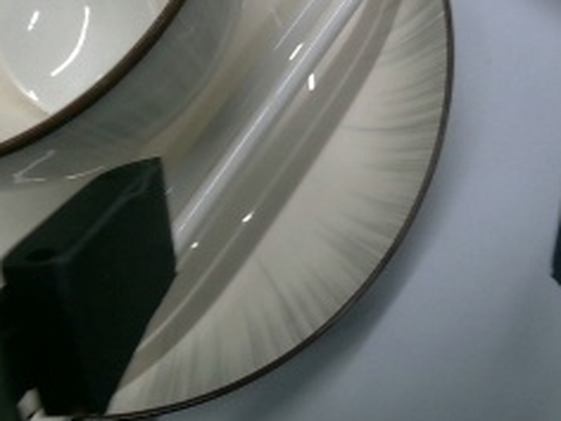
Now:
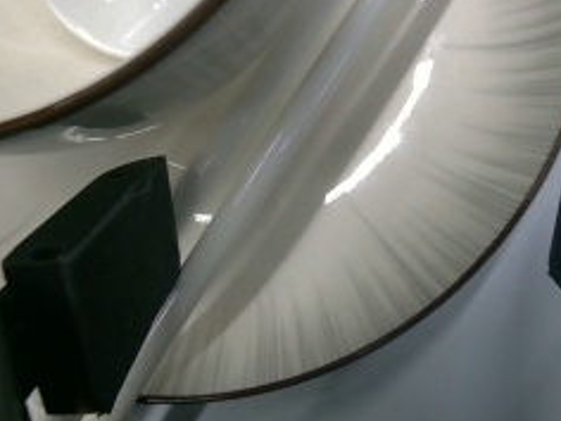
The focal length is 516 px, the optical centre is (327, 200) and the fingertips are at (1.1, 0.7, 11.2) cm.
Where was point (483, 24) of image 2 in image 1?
[376, 110]
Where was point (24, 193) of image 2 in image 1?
out of view
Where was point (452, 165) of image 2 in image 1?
[339, 226]
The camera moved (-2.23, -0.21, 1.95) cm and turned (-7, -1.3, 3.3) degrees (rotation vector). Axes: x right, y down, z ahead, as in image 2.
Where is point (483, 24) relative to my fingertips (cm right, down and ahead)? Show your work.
In image 1: (376, 110)
Lens distortion: small
Corrected for the turn = (376, 110) rotated by (7, 1.3, -3.3) degrees = (382, 40)
Shift in x = 382 − 483 = -101 px
Pixels from centre = 382 − 327 = 55 px
Depth = (focal length × move right − pixels from centre × move ahead) ÷ shift = (516 × (-2.23) − 55 × 1.95) ÷ (-101) = (-1150.68 − 107.25) ÷ (-101) = -1257.93 ÷ (-101) = 12.5 cm
Right of the camera = (x − centre x) × depth ÷ focal length = (483 − 327) × 12.5 ÷ 516 = 3.8 cm
Down from the camera = (y − centre y) × depth ÷ focal length = (24 − 200) × 12.5 ÷ 516 = -4.3 cm
From the fingertips = (right, down, depth) − fingertips = (3.8, -4.3, 12.5) − (1.1, 0.7, 11.2) = (2.7, -5.0, 1.3) cm
Between the fingers? no
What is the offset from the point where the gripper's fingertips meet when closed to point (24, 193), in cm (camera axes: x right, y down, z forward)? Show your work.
In image 1: out of view, so can't triangulate
Depth by eye ≈ 13.1 cm
Right of the camera = (x − centre x) × depth ÷ focal length = (24 − 327) × 13.1 ÷ 516 = -7.7 cm
Down from the camera = (y − centre y) × depth ÷ focal length = (193 − 200) × 13.1 ÷ 516 = -0.2 cm
From the fingertips = (right, down, depth) − fingertips = (-7.7, -0.2, 13.1) − (1.1, 0.7, 11.2) = (-8.8, -0.9, 1.9) cm
Between the fingers? no
